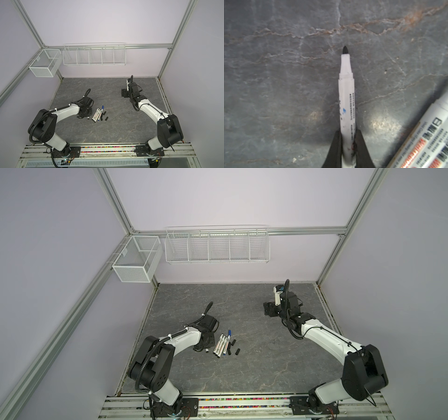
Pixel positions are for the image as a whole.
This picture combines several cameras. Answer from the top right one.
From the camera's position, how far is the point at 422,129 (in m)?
0.080

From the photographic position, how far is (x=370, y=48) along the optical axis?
0.079 m

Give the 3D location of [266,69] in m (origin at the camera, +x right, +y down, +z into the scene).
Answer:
(-0.063, -0.012, 0.093)

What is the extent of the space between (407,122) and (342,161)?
7.4 cm

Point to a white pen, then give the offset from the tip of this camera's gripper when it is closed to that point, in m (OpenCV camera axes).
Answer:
(346, 94), offset (-0.001, -0.041, -0.017)

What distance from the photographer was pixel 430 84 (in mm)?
79

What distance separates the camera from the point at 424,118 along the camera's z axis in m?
0.081

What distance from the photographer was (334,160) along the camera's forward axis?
0.062 meters

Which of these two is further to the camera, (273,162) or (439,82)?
(273,162)

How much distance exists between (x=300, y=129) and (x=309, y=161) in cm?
3.7

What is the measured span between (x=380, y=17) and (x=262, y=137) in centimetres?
15.7

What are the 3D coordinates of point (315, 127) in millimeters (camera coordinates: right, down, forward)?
(-21, 41, 100)

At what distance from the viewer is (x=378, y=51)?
79 mm

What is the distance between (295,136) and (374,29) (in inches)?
4.84

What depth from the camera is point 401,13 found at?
0.071m

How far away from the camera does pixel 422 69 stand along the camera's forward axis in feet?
0.255

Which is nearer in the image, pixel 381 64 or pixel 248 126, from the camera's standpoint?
pixel 381 64
